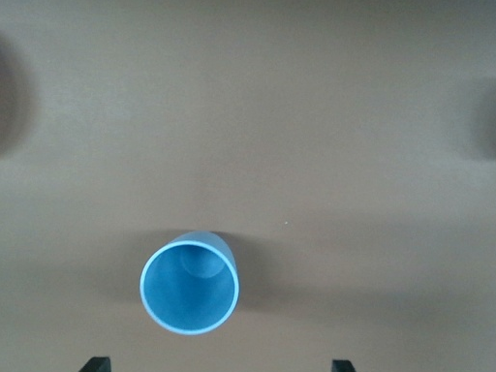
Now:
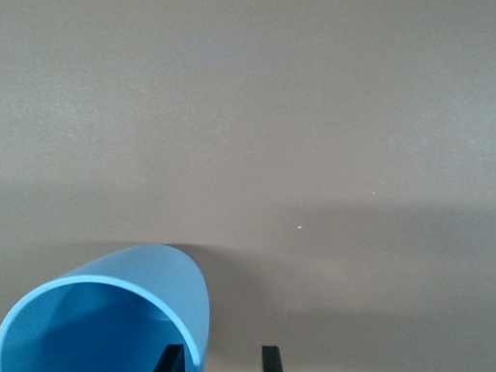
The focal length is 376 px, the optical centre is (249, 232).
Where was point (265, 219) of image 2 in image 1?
[266, 217]
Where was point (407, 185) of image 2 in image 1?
[349, 199]
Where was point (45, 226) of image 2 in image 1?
[133, 219]
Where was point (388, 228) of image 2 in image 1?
[338, 224]
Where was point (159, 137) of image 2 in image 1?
[205, 168]
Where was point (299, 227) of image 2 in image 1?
[286, 222]
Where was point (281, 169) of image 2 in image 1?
[276, 188]
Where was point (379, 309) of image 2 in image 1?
[333, 272]
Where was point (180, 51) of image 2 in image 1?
[219, 120]
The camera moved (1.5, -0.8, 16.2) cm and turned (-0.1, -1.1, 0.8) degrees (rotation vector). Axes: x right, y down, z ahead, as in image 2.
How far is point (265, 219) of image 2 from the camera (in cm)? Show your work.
In image 1: (266, 217)
Lens distortion: small
Without the rotation = (266, 217) rotated by (0.1, 1.1, -0.8) degrees = (273, 216)
Shift in x = 273 - 265 = 8 px, too small to triangulate
Depth by eye ≈ 23.2 cm
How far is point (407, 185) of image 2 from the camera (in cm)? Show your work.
In image 1: (349, 199)
Lens distortion: small
Without the rotation = (349, 199) rotated by (0.1, 1.1, -0.8) degrees = (356, 197)
Shift in x = 356 - 407 = -51 px
Pixels from centre = 356 - 249 = 107 px
Depth = (focal length × move right - pixels from centre × move ahead) / shift = (376 × 1.5 - 107 × 16.2) / (-51) = (564 - 1733.4) / (-51) = -1169.4 / (-51) = 22.9 cm
